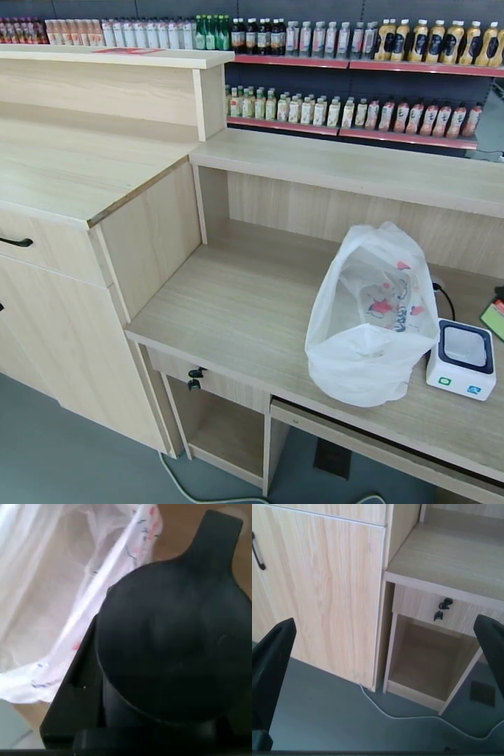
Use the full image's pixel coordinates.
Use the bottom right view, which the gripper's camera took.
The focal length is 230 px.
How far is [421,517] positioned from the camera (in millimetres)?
703

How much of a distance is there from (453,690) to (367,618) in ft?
1.329

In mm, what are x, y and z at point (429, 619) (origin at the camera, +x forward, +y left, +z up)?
(607, -134, 26)

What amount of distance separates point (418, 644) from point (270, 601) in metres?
0.638

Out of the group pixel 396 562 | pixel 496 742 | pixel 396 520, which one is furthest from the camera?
pixel 496 742

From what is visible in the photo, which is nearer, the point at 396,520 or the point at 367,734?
the point at 396,520

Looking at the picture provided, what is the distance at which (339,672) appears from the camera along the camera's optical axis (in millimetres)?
927

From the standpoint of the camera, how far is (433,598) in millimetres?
557

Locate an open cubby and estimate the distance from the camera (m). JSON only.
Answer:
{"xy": [432, 658], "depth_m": 0.996}

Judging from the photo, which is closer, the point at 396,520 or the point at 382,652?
the point at 396,520

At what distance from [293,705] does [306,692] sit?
0.258 feet

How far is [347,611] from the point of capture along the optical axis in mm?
667

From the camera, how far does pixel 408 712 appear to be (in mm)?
945

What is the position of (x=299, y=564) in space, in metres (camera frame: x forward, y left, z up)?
(0.603, 0.211, 0.175)

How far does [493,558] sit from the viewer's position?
1.980 ft

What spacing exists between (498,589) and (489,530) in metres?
0.273

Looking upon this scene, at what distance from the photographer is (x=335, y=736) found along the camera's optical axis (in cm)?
86.2

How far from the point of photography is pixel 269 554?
613 millimetres
